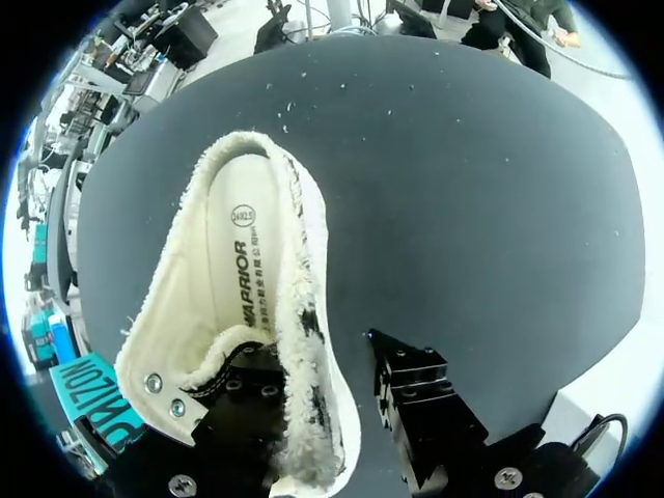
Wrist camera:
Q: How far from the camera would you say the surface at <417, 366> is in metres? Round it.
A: 0.08
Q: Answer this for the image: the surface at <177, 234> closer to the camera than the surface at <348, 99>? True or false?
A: True
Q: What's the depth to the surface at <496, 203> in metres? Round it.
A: 0.12
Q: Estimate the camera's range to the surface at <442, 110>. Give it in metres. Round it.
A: 0.12
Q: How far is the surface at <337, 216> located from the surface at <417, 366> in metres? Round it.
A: 0.09
